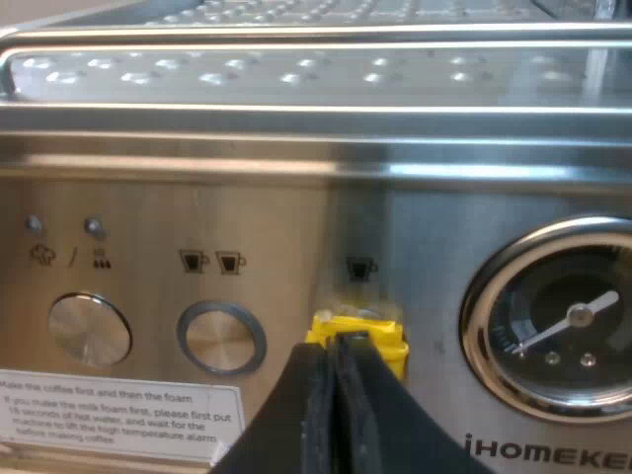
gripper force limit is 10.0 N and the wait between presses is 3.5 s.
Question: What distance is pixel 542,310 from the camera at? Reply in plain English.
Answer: I'd estimate 12.2cm.

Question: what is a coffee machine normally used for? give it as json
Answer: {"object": "coffee machine", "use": "making coffee"}

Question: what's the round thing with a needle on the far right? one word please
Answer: gauge

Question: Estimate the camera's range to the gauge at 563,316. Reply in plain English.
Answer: Estimated at 12.2cm.

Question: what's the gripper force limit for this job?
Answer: the gripper force limit is 10.0 N.

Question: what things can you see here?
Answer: there's a metal coffee machine with buttons, a dial, a printed label and something yellow, plus dark gripper fingers in front.

